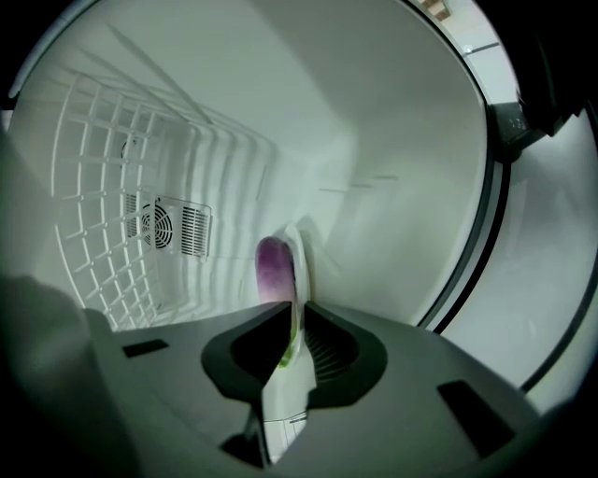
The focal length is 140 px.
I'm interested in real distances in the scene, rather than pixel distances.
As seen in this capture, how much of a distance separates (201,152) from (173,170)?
0.186ft

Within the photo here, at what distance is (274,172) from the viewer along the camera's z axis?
20.7 centimetres

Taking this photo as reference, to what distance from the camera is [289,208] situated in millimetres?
228

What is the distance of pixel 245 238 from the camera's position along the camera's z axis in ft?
0.776

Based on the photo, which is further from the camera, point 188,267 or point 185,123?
point 188,267

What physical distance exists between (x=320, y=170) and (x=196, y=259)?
264mm

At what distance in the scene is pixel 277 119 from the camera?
12.1cm

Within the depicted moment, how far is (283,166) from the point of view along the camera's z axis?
206mm

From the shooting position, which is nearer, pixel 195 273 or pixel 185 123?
pixel 185 123

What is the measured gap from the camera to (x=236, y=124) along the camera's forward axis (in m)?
0.143

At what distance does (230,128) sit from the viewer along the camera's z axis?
0.156 metres

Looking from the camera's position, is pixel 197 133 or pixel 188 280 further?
pixel 188 280

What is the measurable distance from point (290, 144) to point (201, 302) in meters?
0.353

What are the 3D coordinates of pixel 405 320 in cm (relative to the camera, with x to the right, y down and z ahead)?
(6.5, 5.1, 6.6)

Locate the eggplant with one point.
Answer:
[274,269]

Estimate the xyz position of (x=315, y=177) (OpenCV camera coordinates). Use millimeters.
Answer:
(25, -87, 201)

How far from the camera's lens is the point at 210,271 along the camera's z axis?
0.798 feet

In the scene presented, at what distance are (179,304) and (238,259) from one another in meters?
0.185
